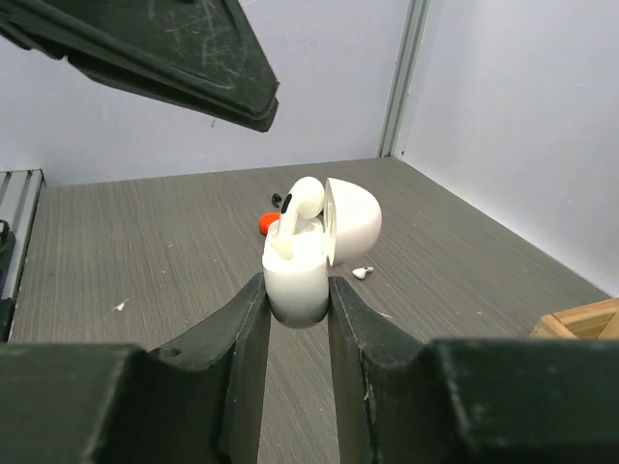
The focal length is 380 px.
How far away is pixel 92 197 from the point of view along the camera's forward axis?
0.596 m

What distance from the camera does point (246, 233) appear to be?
21.76 inches

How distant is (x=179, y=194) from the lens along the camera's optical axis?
62.9 cm

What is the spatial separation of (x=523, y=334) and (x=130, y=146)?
678mm

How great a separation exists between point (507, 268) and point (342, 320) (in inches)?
20.86

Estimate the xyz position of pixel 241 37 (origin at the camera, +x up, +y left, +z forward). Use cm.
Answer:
(5.8, 1.8, 11.0)

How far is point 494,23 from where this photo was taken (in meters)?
0.640

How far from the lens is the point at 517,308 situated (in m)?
0.471

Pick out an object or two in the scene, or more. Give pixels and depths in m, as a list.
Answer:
- open charging case [299, 280]: 0.115 m
- grey counter [146, 242]: 0.510 m
- raised lid [354, 222]: 0.119 m

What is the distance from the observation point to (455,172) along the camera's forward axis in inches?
29.99

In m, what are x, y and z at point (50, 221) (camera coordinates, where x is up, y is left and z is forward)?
(0.020, 0.356, 0.528)

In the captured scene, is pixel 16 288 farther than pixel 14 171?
No

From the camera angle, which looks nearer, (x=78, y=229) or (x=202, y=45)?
(x=202, y=45)

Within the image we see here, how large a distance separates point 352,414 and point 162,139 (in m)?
0.715

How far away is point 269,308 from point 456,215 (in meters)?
0.605

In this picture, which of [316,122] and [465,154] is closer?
[465,154]

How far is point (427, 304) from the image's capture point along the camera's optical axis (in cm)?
46.4

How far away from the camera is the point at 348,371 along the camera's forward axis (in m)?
0.076
